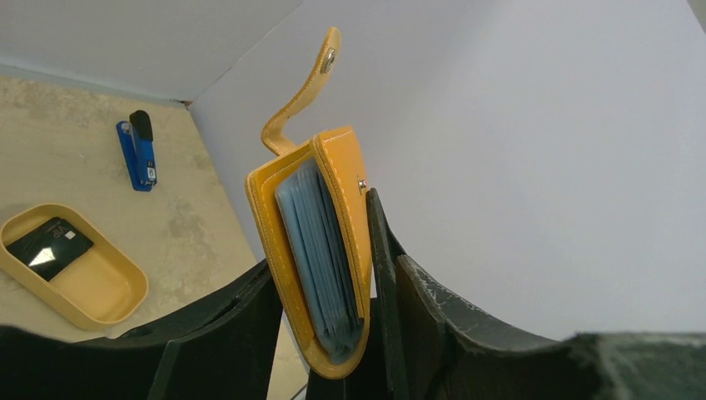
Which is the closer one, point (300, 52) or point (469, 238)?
point (469, 238)

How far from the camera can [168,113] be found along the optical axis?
817 mm

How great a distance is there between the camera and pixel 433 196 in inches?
27.22

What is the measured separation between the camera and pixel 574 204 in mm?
623

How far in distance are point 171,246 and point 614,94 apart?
0.82 meters

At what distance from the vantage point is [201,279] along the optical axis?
0.69 metres

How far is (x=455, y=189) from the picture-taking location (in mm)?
679

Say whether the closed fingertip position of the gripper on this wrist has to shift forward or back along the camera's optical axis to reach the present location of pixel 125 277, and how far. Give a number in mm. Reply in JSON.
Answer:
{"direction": "forward", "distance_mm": 407}

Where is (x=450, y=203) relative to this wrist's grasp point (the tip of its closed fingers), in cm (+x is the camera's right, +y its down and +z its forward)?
(18.4, -2.4, 53.5)

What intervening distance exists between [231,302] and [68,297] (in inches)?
21.66

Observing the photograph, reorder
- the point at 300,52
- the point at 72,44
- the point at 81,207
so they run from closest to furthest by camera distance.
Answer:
1. the point at 81,207
2. the point at 72,44
3. the point at 300,52

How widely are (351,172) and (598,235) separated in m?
0.65

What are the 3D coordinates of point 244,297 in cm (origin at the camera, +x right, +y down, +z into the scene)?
(-3.0, 2.5, 9.3)

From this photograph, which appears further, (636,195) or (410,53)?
(410,53)

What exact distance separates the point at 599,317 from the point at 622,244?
135mm

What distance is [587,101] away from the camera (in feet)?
1.99

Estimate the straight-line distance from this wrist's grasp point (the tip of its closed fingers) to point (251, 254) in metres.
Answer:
0.72

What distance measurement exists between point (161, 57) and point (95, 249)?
41.2cm

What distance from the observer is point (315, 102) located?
0.77 meters

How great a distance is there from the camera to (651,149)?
0.58 meters

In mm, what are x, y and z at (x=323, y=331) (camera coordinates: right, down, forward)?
(-11, 40, 112)

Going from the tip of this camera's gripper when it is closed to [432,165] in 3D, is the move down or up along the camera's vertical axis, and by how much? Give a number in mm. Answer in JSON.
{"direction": "up", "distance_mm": 98}

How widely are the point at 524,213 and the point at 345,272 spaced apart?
0.62 m

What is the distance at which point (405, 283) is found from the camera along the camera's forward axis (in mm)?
113

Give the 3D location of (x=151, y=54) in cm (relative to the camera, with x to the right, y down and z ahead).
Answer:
(-41.2, -29.6, 70.3)

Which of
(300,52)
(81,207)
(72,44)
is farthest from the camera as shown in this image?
(300,52)

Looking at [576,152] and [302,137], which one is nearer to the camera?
[576,152]
